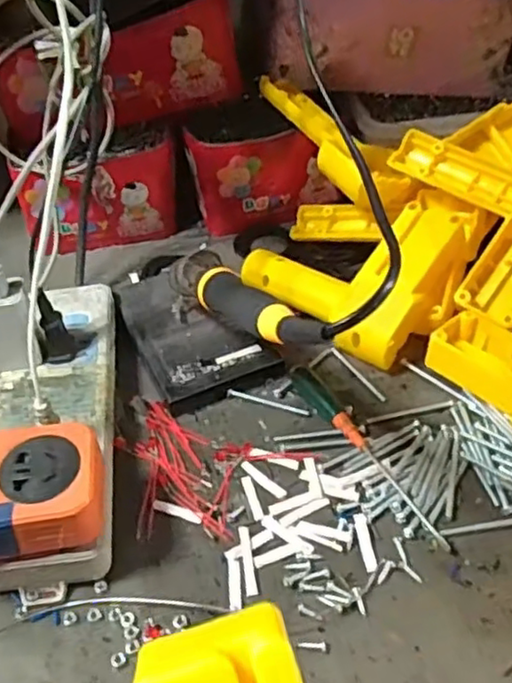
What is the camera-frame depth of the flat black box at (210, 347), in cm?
48.2
